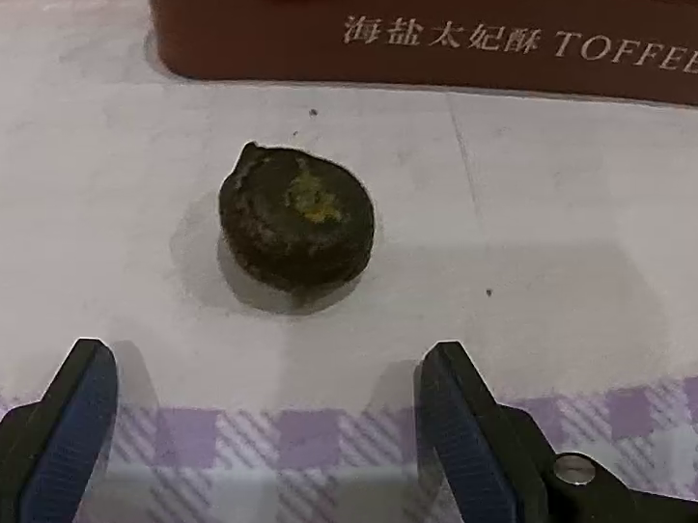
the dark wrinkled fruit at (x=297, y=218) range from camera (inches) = 5
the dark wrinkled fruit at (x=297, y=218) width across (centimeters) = 3
